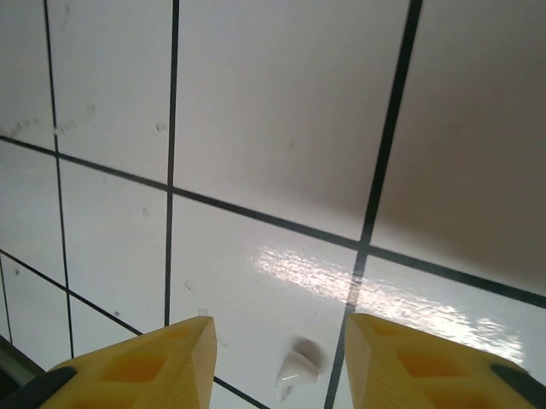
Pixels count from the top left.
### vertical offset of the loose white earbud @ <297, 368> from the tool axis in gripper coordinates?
down by 5.9 cm

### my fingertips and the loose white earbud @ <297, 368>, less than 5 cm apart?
no

